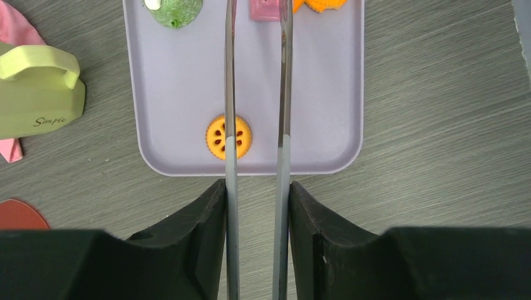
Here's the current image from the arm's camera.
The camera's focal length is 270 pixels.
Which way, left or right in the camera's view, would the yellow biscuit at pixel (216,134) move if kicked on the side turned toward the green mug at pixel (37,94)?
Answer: right
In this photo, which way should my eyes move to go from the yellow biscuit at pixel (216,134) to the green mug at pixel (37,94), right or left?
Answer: left
